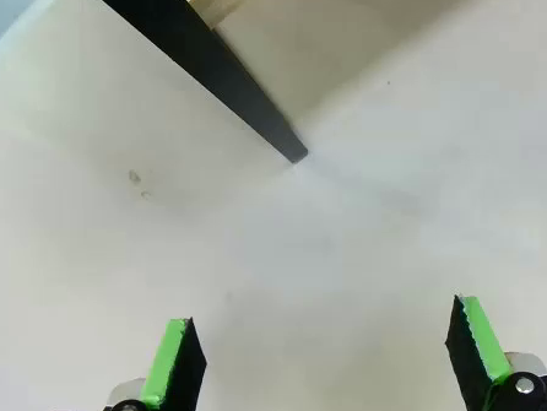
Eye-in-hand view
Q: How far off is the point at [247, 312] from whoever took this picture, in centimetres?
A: 23.3 cm
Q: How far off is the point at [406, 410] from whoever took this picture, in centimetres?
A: 20.9 cm
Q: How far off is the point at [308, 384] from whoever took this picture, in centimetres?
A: 22.1 cm
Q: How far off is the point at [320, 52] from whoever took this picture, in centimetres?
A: 23.8 cm
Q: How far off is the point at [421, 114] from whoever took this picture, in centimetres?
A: 22.4 cm
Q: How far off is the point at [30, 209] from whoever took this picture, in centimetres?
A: 27.3 cm
